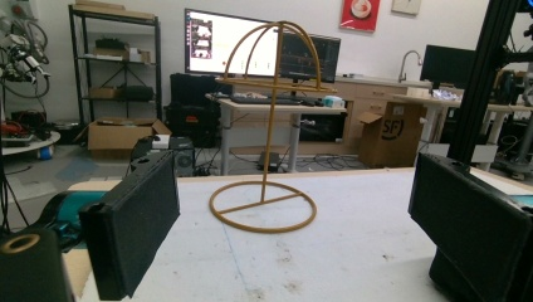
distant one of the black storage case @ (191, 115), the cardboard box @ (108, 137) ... black storage case
